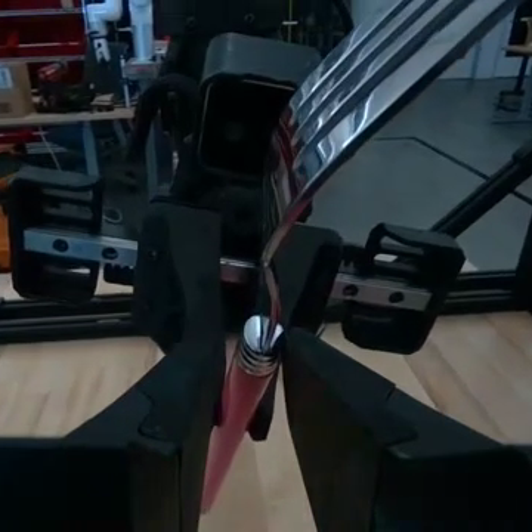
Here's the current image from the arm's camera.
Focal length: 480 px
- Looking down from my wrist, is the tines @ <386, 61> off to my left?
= no
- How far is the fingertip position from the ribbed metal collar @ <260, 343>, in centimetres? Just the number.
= 0.4
